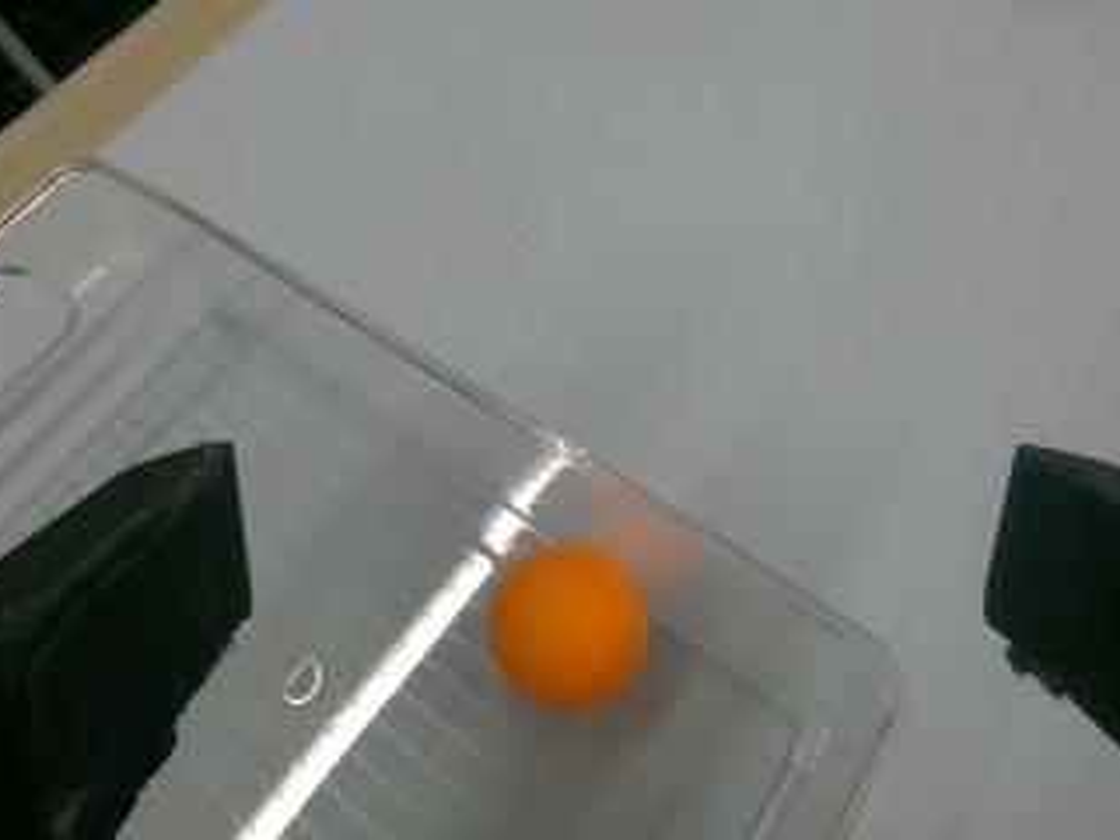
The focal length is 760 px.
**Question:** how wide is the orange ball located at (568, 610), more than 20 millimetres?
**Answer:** Yes

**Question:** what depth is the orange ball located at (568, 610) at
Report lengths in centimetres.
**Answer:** 18.2 centimetres

